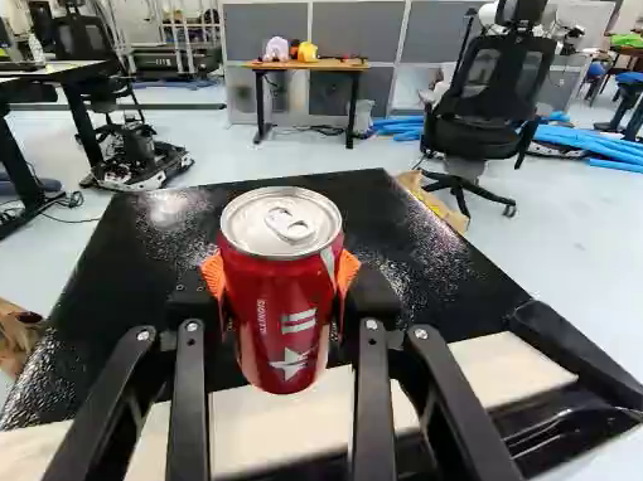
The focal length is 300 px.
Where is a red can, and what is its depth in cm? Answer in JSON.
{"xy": [283, 322], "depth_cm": 13.7}
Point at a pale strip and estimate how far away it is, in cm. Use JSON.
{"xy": [493, 370], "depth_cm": 23.7}
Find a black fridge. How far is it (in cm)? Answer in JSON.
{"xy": [160, 248], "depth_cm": 35.9}
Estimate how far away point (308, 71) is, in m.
3.009
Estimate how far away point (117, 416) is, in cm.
9.4
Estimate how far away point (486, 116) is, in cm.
162.4
